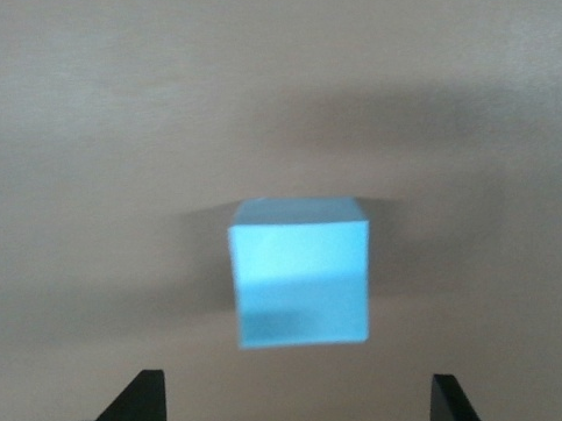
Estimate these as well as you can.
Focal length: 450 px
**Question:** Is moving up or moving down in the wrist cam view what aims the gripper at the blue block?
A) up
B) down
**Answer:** A) up

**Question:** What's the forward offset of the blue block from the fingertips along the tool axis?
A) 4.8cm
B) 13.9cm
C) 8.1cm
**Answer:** A) 4.8cm

